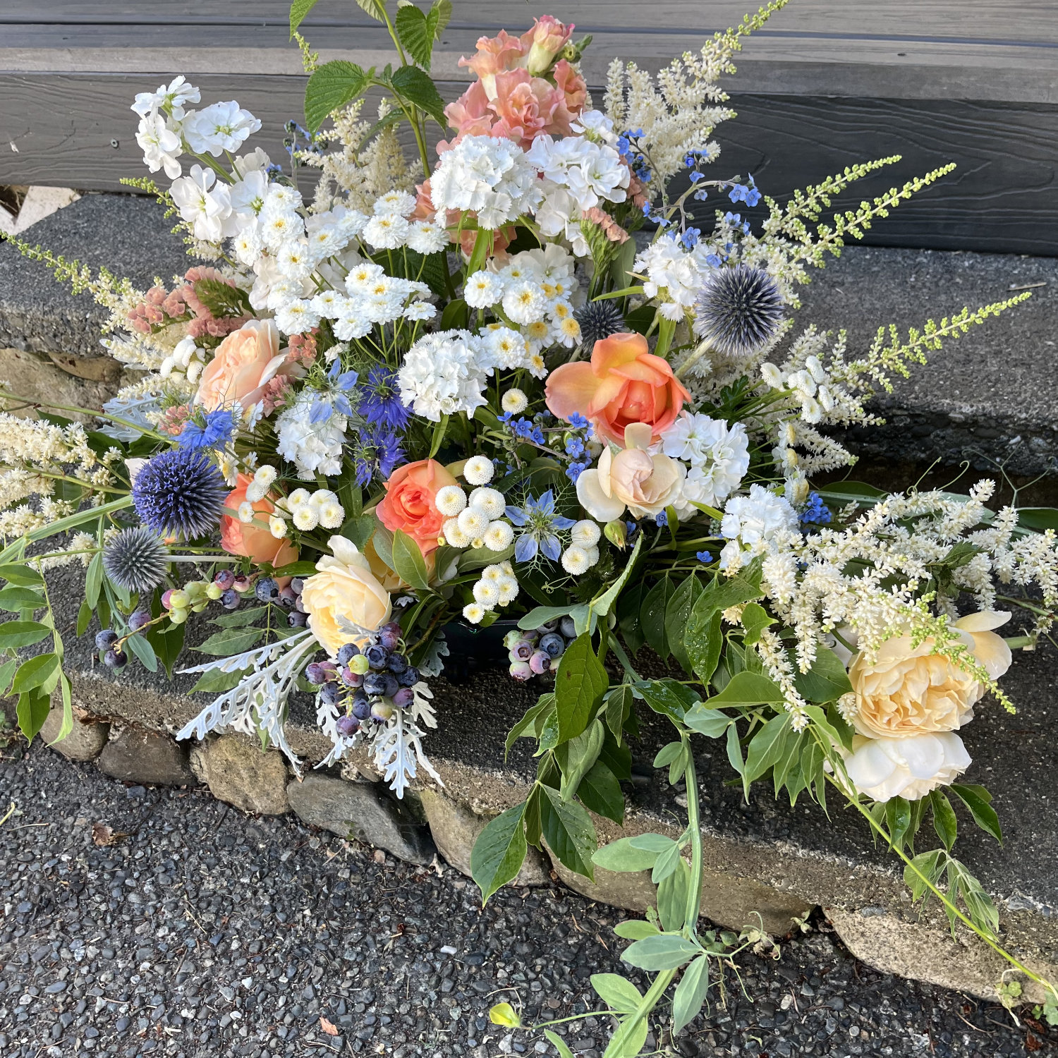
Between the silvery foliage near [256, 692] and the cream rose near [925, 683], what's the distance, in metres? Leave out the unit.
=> 0.366
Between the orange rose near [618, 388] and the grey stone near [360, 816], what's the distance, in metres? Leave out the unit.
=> 0.419
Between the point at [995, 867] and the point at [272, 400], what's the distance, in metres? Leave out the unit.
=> 0.487
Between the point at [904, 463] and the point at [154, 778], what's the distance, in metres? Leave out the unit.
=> 0.615
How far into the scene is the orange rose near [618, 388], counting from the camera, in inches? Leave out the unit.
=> 28.7
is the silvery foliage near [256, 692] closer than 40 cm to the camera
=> No
